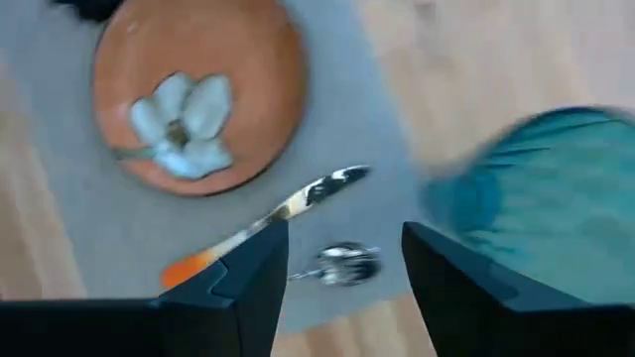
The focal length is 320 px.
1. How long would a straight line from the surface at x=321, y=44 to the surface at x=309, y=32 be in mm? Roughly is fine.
17 millimeters
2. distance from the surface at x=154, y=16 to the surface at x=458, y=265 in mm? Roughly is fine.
351 millimeters
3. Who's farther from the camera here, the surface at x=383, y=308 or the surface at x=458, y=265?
the surface at x=383, y=308
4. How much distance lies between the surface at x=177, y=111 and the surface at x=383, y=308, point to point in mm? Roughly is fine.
273 millimeters
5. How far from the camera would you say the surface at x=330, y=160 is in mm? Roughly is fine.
303 millimeters
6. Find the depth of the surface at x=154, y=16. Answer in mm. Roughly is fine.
308 millimeters
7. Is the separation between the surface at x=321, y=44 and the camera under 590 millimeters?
yes
